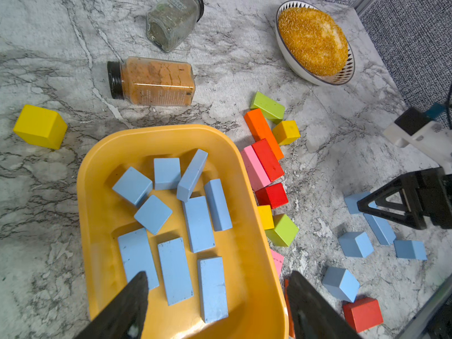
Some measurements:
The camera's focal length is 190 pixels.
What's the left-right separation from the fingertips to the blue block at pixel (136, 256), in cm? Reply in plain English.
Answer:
To line the gripper up with the blue block at pixel (136, 256), it needs to move 8.2cm left.
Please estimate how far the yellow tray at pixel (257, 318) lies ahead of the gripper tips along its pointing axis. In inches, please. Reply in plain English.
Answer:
The forward distance from the fingertips along the gripper's pointing direction to the yellow tray at pixel (257, 318) is 2.4in.
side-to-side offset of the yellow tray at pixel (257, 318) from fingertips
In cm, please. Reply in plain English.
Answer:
To line the gripper up with the yellow tray at pixel (257, 318), it needs to move 4.8cm right.
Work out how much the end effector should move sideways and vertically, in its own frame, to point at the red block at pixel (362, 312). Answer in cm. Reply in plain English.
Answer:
Aligning the claw with the red block at pixel (362, 312) in the tool frame takes 21.4cm right and 20.5cm down.
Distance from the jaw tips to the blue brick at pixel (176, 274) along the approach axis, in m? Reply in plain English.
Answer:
The approach-axis offset between the TCP and the blue brick at pixel (176, 274) is 0.075m.
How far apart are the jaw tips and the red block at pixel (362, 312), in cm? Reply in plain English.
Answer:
Distance from the claw tips to the red block at pixel (362, 312) is estimated at 31.2cm.
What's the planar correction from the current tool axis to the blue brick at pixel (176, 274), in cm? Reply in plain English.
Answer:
The alignment correction needed for the blue brick at pixel (176, 274) in the end effector's frame is 4.2cm left and 9.7cm down.
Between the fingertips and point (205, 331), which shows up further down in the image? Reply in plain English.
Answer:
In the image, point (205, 331) appears further down.
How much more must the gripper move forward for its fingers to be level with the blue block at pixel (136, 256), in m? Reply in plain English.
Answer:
For the fingertips to be even with the blue block at pixel (136, 256), the arm must advance 0.079m.
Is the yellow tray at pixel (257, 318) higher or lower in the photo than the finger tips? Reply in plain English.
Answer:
In the photo, the yellow tray at pixel (257, 318) appears lower than the finger tips.
